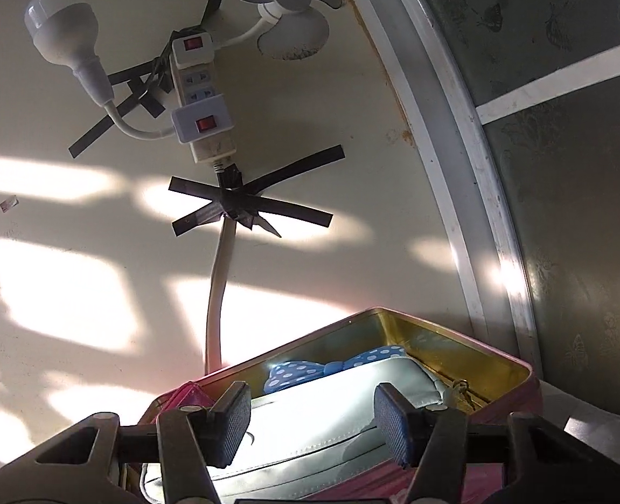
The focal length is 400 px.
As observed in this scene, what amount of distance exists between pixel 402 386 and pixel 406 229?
30.4cm

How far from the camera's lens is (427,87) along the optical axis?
0.469m

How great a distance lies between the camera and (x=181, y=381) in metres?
0.483

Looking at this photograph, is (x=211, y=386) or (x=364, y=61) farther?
(x=364, y=61)

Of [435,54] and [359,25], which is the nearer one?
[435,54]

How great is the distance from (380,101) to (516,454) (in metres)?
0.511

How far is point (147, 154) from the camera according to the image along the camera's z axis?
46.7 cm

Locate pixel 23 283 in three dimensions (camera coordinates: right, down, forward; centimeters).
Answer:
(-39.1, 3.2, 44.5)

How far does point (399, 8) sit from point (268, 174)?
11.49 inches

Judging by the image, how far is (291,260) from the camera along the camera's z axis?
0.500 metres

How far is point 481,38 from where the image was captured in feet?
1.211

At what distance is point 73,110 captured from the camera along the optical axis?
448 millimetres

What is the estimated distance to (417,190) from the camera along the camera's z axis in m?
0.522

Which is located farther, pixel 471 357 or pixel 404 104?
pixel 404 104

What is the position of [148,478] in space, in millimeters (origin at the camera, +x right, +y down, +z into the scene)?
(-111, 151, 224)

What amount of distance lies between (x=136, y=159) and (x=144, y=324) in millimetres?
210

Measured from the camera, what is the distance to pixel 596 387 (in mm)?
362

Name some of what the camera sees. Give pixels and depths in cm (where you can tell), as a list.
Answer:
- tin (516,373)
- pouch (392,370): 27.2 cm
- bow (312,373)
- power strip (199,114): 41.3 cm
